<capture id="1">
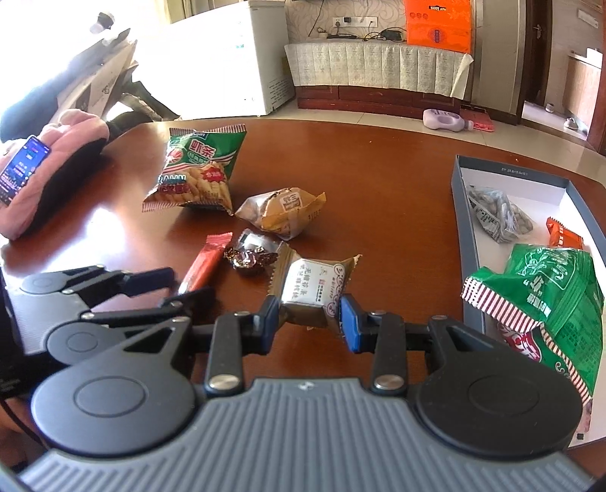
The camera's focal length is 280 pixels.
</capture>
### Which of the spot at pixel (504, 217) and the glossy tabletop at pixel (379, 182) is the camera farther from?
The glossy tabletop at pixel (379, 182)

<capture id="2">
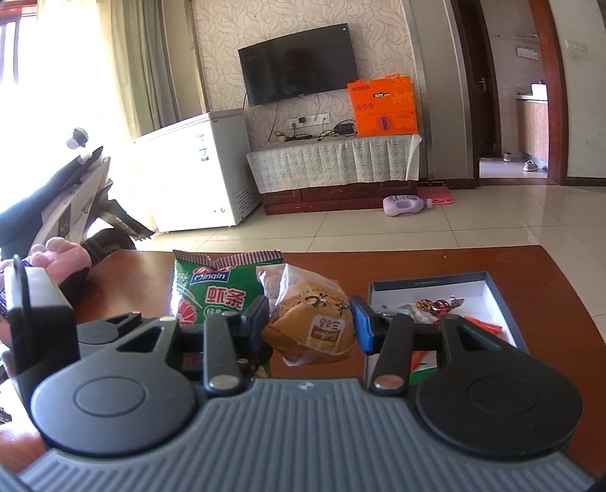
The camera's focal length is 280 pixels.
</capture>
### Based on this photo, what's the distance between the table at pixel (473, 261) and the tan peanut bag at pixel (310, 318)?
42.2 centimetres

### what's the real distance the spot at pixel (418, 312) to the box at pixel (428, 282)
5.0 centimetres

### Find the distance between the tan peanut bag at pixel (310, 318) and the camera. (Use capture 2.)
12.2 centimetres

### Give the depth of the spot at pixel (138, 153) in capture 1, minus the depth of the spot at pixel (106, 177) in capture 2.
-59.5 centimetres

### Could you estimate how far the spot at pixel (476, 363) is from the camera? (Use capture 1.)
6.0 centimetres

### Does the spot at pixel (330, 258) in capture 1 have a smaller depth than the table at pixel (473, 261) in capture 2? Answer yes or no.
Yes

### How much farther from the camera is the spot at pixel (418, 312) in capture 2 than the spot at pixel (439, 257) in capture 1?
9.3 centimetres

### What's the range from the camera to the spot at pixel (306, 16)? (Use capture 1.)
178.4 centimetres

